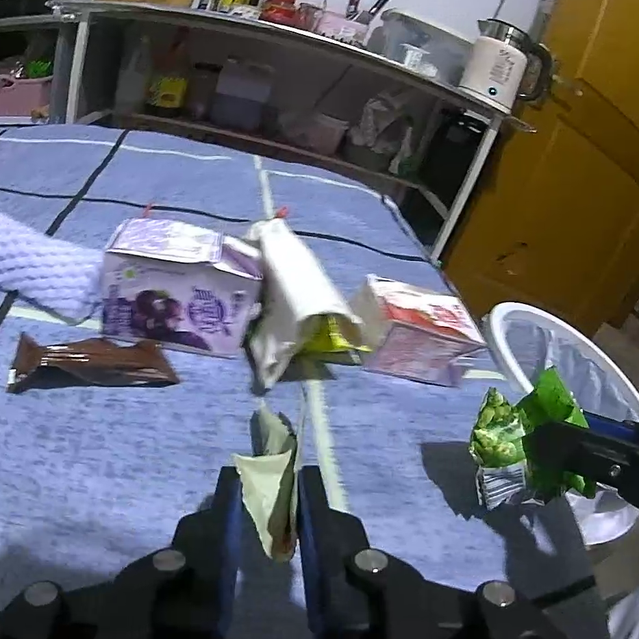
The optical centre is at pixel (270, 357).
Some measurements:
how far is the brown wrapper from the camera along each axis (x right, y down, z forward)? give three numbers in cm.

[-7.2, -0.4, 16.9]

